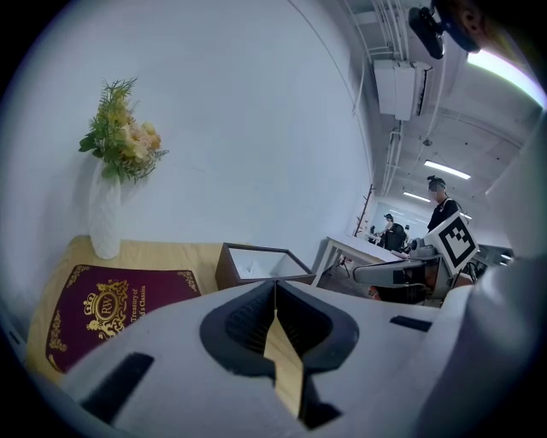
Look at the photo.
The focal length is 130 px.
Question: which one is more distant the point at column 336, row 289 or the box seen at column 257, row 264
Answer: the point at column 336, row 289

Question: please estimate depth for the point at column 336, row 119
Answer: approximately 78.3 cm

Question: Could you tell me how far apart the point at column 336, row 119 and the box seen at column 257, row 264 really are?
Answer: approximately 111.5 cm

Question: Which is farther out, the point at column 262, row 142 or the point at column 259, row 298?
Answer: the point at column 262, row 142

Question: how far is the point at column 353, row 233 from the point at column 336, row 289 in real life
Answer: approximately 118.3 cm

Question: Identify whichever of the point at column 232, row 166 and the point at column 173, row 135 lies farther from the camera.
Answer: the point at column 232, row 166

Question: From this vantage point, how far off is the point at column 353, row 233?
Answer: approximately 231.2 cm

